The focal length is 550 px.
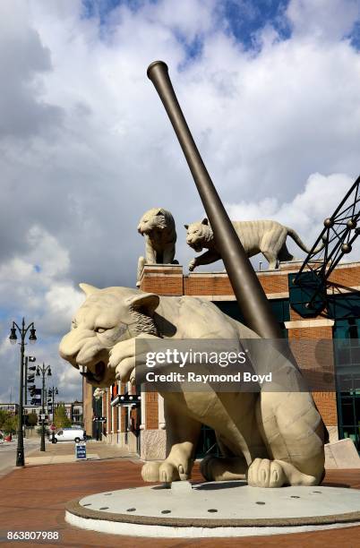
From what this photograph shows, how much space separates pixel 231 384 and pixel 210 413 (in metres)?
0.45

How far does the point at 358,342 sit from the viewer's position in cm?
2075

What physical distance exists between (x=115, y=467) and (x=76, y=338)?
43.9 ft

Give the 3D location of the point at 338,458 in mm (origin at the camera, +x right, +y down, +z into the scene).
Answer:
(4490, 5227, 15695)

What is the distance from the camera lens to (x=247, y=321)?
7.99 metres

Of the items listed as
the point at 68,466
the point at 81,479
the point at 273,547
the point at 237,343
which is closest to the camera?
the point at 273,547

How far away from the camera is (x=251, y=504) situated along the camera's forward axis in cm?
613

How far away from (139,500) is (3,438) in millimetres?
69593

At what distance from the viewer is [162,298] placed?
23.9ft

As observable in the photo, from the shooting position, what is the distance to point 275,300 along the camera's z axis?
21594mm

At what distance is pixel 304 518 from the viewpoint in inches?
227

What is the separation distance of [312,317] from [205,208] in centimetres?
1331

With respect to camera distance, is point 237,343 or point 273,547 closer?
point 273,547

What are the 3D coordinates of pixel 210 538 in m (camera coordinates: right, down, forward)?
(0.31, 2.69, 5.62)

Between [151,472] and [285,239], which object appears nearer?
[151,472]

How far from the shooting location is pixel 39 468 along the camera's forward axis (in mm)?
18922

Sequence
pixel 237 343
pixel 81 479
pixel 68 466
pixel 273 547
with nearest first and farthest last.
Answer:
pixel 273 547
pixel 237 343
pixel 81 479
pixel 68 466

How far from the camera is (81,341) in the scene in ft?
20.6

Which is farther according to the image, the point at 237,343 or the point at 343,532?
the point at 237,343

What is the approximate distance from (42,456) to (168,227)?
13.7 metres

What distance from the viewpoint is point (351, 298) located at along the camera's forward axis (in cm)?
2088

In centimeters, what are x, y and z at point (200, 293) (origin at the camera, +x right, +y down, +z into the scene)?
(80, 76, 2181)

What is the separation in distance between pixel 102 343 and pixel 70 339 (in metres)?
0.38
